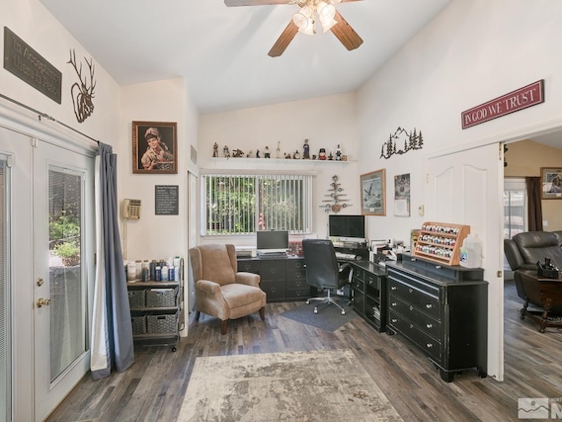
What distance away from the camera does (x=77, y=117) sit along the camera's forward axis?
248 centimetres

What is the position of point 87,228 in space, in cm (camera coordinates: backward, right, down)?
(-271, -173, 16)

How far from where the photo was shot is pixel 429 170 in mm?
3274

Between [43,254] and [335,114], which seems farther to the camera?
[335,114]

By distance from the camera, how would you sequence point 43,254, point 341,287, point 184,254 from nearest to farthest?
point 43,254 < point 184,254 < point 341,287

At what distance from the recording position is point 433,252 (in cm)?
290

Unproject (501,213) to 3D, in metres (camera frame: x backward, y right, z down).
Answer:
(-2.43, 1.83, 0.03)

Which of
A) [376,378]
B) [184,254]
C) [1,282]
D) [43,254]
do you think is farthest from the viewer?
[184,254]

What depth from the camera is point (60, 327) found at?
2.36 metres

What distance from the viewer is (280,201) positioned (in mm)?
5131

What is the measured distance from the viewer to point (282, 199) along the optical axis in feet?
16.9

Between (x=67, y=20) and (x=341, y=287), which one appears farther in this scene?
(x=341, y=287)

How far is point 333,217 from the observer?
194 inches

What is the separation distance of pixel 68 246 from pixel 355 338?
2952 mm

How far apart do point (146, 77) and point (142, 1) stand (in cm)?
126

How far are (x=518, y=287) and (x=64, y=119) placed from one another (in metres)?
5.63

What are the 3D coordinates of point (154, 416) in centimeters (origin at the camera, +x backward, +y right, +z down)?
(-213, -90, 146)

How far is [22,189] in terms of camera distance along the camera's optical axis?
1899mm

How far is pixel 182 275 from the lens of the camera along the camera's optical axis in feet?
11.3

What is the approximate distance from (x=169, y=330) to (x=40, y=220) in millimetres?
1679

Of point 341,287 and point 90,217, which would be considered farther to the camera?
point 341,287

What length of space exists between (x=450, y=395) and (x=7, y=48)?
3761 mm

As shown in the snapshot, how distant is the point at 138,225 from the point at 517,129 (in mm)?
3664
